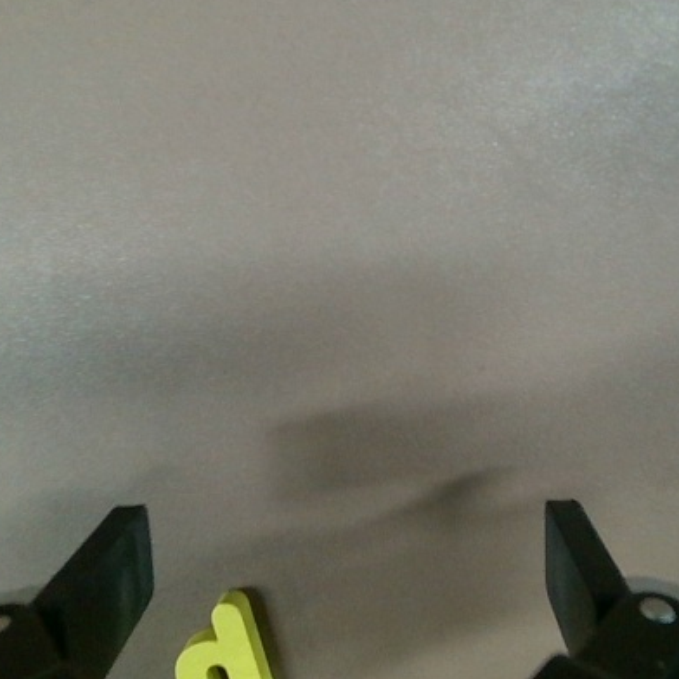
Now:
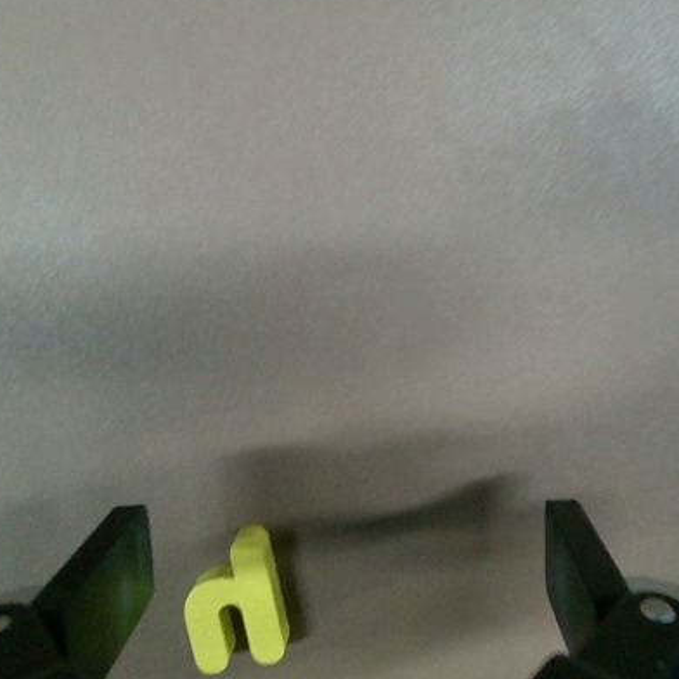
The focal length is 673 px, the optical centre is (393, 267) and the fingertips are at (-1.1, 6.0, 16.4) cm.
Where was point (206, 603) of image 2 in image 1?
[195, 664]
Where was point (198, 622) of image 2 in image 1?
out of view
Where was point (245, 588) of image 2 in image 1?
[229, 650]
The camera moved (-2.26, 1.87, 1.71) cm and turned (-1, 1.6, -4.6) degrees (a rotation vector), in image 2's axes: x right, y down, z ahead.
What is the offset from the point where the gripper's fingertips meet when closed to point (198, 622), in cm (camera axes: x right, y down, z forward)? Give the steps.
Same point in image 1: out of view, so can't triangulate
Depth by eye ≈ 16.6 cm
Right of the camera ≈ -4.9 cm
Down from the camera ≈ 8.9 cm
Offset = (right, down, depth) - fingertips = (-4.9, 8.9, 16.6) - (-1.1, 6.0, 16.4) = (-3.8, 2.9, 0.2) cm
If I closed now, would that point be between the fingertips? no
